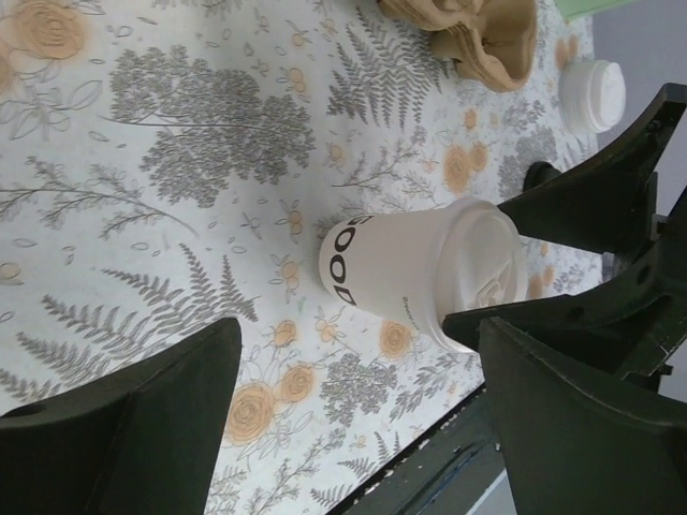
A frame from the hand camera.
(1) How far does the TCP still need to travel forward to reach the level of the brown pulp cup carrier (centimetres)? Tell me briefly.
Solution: Still 36.3 centimetres.
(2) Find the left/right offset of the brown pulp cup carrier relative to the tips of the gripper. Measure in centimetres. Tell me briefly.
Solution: It comes to 12.8 centimetres to the right.
